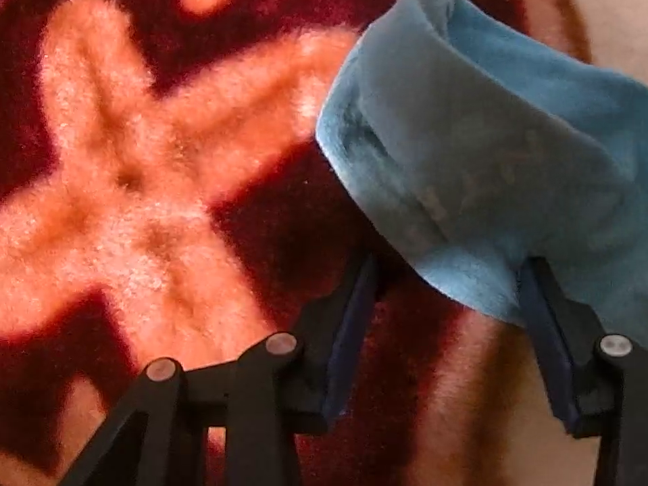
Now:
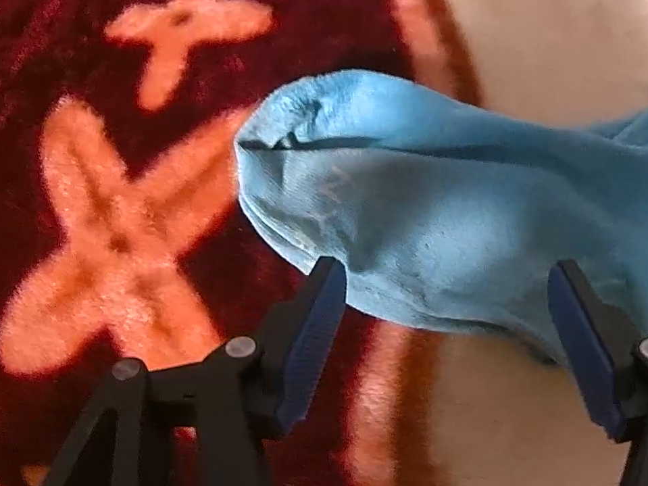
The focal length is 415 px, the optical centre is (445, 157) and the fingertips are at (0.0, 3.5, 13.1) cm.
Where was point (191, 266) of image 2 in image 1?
[232, 222]
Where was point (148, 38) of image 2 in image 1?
out of view
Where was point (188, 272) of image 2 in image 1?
[226, 229]
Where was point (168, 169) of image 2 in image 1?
[211, 90]
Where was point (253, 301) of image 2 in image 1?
[312, 280]
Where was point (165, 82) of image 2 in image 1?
out of view
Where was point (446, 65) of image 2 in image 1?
[562, 29]
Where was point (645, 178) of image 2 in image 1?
out of view
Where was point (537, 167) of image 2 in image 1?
out of view
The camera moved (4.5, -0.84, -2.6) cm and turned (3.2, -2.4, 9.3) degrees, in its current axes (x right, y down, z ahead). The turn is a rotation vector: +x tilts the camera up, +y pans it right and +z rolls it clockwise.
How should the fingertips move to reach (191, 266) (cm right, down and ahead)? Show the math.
Match in image 1: (232, 222)
Lens distortion: too large to triangulate
Depth by eye ~ 13.6 cm
Right of the camera ~ -9.9 cm
Down from the camera ~ 4.3 cm
Offset = (right, down, depth) - fingertips = (-9.9, 4.3, 13.6) - (0.0, 3.5, 13.1) = (-9.9, 0.8, 0.5) cm
Between the fingers? no
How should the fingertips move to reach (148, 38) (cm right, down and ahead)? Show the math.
Match in image 1: out of view, so can't triangulate
Depth by eye ~ 17.1 cm
Right of the camera ~ -15.6 cm
Down from the camera ~ -6.3 cm
Offset = (right, down, depth) - fingertips = (-15.6, -6.3, 17.1) - (0.0, 3.5, 13.1) = (-15.6, -9.8, 4.0) cm
Between the fingers? no
